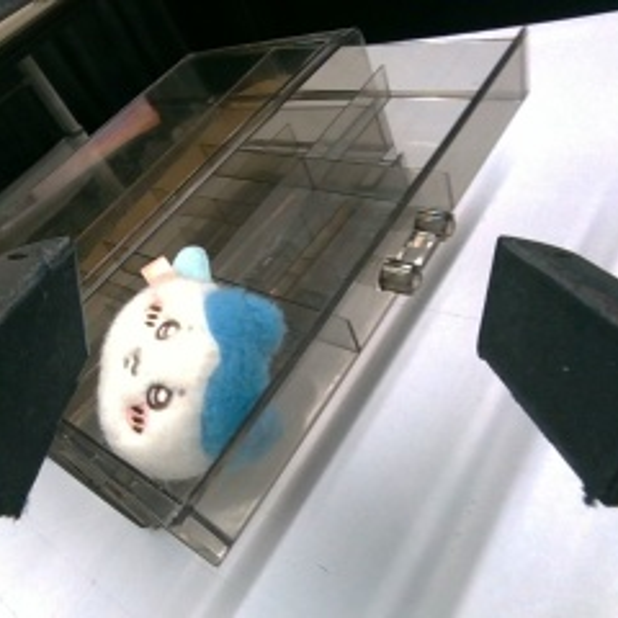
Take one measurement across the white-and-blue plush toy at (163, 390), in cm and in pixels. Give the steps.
True size: about 6.2 cm
Edge pixels: (119, 457), (233, 286)
Size in pixels = sqrt((233 - 119)^2 + (457 - 286)^2) = 206 px
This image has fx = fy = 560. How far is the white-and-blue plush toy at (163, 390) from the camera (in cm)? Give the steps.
Distance = focal length * true size / size in pixels = 560 * 6.2 / 206 = 16.9 cm
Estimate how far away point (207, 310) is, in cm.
17.0
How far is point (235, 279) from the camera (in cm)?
22.2
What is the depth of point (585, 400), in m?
0.082
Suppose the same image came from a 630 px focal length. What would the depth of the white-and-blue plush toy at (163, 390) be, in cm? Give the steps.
Distance = focal length * true size / size in pixels = 630 * 6.2 / 206 = 19.0 cm
